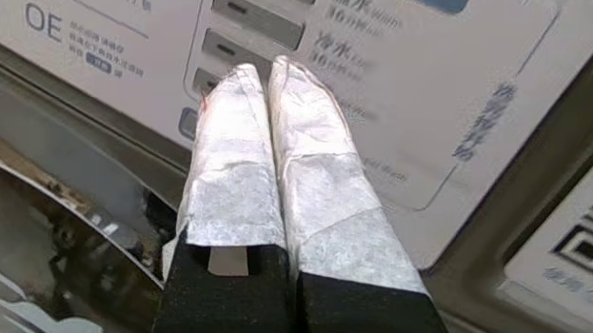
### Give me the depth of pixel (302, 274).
The depth of pixel (302, 274) is 3.3in.

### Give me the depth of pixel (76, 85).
The depth of pixel (76, 85) is 8.6in.

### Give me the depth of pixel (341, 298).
The depth of pixel (341, 298) is 3.2in.

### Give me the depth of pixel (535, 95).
The depth of pixel (535, 95) is 6.4in.

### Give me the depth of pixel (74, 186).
The depth of pixel (74, 186) is 11.2in.

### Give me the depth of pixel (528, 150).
The depth of pixel (528, 150) is 6.8in.

